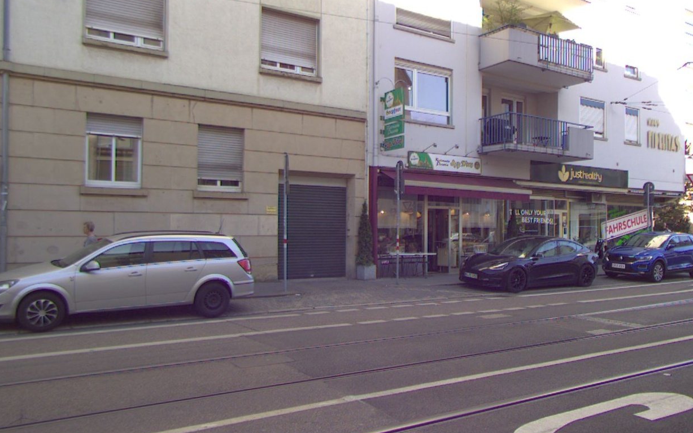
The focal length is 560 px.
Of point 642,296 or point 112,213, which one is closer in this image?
point 642,296

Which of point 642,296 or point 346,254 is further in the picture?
point 346,254

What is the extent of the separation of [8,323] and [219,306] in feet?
10.8

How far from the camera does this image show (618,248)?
17462 millimetres

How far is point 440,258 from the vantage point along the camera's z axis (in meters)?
19.5

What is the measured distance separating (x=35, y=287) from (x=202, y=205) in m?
5.43

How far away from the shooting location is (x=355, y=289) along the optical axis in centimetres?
1351

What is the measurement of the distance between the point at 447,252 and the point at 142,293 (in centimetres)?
1138

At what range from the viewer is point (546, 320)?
8459mm

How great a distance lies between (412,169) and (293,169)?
4.08 m

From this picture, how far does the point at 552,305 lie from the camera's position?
1032cm

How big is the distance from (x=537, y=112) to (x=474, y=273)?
9.82 metres

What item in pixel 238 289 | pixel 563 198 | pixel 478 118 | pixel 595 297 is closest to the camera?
pixel 238 289

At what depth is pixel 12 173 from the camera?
12402 millimetres

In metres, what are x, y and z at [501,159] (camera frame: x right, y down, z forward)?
(5.54, -1.95, 19.46)

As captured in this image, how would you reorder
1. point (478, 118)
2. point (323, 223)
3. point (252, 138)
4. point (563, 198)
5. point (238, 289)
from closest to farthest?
point (238, 289) → point (252, 138) → point (323, 223) → point (478, 118) → point (563, 198)

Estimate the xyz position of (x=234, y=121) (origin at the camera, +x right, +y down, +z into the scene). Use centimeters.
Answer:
(-290, -237, 1474)

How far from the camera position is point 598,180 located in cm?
2211

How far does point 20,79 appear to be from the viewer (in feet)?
40.9

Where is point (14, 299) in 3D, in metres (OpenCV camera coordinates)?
(-5.30, 1.28, 9.37)

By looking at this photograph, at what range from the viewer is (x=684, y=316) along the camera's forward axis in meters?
8.80

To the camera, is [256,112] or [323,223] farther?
[323,223]

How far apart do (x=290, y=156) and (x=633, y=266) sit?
36.8 feet
